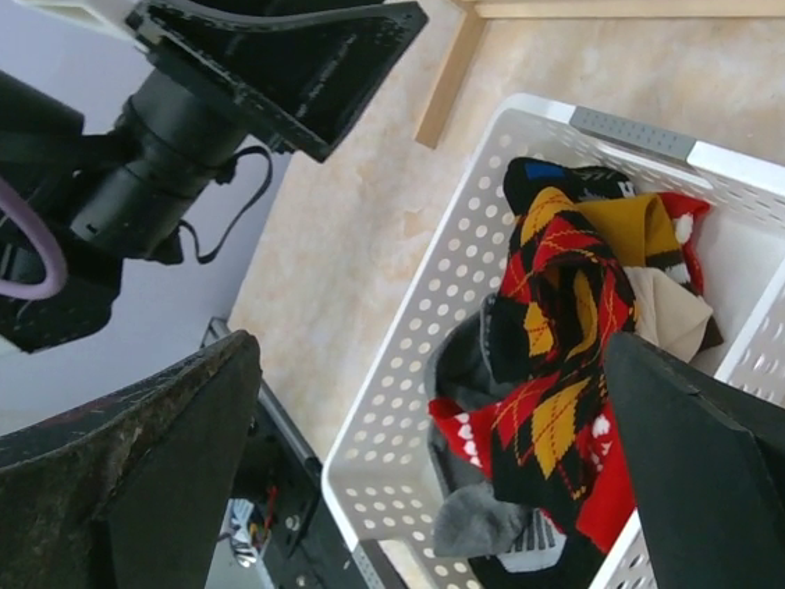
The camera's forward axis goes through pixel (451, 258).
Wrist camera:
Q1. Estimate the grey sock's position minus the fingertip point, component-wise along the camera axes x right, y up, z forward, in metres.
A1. 0.022, -0.133, 0.201

